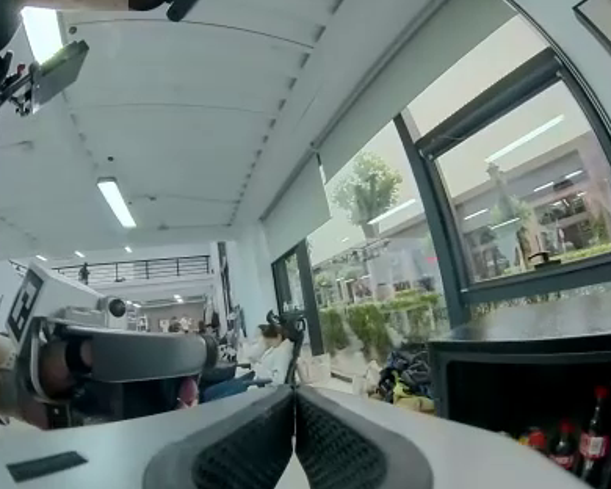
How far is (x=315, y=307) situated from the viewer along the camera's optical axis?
2.539 m

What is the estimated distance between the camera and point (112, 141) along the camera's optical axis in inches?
72.46

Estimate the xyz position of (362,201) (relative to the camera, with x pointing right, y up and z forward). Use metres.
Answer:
(0.448, 0.341, 1.833)

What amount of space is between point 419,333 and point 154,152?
2.933 m

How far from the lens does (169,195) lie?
9.914 feet

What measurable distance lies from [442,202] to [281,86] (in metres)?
1.616

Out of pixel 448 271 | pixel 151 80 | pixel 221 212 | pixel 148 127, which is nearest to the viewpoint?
pixel 448 271

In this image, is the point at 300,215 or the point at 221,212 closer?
the point at 300,215

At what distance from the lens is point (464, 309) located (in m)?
1.089

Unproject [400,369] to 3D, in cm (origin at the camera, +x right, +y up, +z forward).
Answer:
(56.6, -72.3, 122.9)

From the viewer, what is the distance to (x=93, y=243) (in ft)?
10.236

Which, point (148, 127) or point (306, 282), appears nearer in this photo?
point (148, 127)

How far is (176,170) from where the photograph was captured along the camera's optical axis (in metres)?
2.587

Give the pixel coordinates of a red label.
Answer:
[594, 444]

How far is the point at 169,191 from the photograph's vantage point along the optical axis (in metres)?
2.949

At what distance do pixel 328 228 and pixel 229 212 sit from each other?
2.358m

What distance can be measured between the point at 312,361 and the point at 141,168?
113.00 inches

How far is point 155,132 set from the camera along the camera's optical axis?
1.953 metres
